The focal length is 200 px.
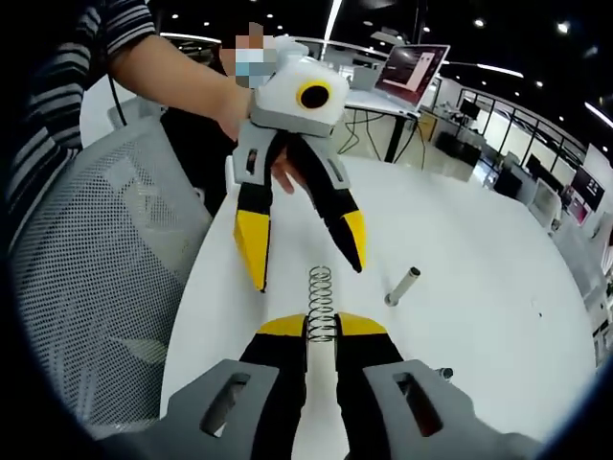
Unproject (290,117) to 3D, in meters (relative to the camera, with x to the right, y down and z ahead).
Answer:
(-0.020, -0.090, 0.150)

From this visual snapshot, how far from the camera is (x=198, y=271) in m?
0.200

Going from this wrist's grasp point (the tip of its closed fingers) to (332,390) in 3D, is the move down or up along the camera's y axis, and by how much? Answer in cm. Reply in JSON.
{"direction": "down", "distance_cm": 7.7}

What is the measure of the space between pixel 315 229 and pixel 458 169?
4376mm

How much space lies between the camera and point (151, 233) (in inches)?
6.71

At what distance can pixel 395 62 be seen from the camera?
519 millimetres

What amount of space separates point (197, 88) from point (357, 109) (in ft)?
1.250

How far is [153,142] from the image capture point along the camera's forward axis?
0.167 metres

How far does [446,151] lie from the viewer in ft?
12.618

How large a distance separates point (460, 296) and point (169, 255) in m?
0.375

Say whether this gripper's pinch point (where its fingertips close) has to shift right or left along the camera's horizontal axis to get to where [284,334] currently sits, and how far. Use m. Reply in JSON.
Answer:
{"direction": "left", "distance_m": 0.018}

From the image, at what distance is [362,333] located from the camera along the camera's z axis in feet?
0.267

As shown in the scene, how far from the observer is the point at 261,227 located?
12.1 centimetres

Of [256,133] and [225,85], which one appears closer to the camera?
[256,133]

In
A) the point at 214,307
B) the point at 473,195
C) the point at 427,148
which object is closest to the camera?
the point at 214,307

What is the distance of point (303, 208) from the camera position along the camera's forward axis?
310 millimetres

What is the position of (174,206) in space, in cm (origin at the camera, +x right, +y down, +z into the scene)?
(-17.3, -2.5, 20.7)

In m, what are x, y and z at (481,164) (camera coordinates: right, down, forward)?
(4.213, -1.588, 3.682)

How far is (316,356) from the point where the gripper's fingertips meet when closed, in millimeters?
61

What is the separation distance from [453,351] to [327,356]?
0.483ft

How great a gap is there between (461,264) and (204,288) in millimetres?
361

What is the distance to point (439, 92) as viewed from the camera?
3781mm

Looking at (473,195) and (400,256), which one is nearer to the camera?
(400,256)

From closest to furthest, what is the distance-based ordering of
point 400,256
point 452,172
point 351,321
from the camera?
point 351,321
point 400,256
point 452,172

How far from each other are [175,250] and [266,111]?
186 millimetres

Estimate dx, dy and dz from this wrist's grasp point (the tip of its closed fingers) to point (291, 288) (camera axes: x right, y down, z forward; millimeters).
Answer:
(-29, 3, 80)

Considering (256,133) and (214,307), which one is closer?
(256,133)
